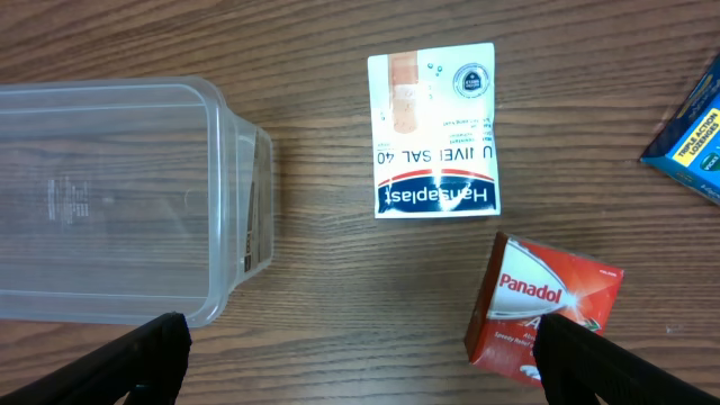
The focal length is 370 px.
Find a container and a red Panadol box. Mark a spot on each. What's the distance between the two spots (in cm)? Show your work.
Container: pixel (136, 164), depth ≈ 30.8 cm
Red Panadol box: pixel (543, 280), depth ≈ 22.7 cm
Gap across the image ≈ 31.4 cm
Depth gap = 30.8 - 22.7 = 8.1 cm
Distance = √(gap across the image² + depth gap²) = √(31.4² + 8.1²) = 32.4 cm
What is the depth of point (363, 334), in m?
0.278
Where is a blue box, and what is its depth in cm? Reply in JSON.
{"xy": [683, 151], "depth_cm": 21.1}
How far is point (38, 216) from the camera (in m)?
0.325
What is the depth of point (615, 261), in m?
0.247
